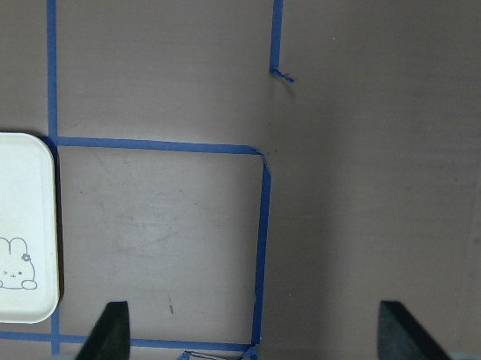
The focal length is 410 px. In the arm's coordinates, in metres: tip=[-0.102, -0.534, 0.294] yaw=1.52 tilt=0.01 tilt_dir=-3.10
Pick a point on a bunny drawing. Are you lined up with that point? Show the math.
Bunny drawing: at (11, 268)
Spot straight below the gripper: (239, 186)
Gap right in the picture ≈ -0.268 m
Gap up in the picture ≈ -0.092 m
Picture right, in the arm's axes = (cos(yaw), sin(yaw)) = (cos(1.52), sin(1.52)) = (0.051, 0.999)
Picture up, in the arm's axes = (-sin(yaw), cos(yaw)) = (-0.999, 0.051)
Move = gap right * picture right + gap up * picture up = -0.268 * (0.051, 0.999) + (-0.092) * (-0.999, 0.051) = (0.078, -0.272) m
Target = tip + move = (-0.102, -0.534) + (0.078, -0.272) = (-0.024, -0.806) m
Distance to move = sqrt(0.078^2 + (-0.272)^2) = 0.283 m
Lined up (within 0.02 m)? 0.283 >= 0.02, so no
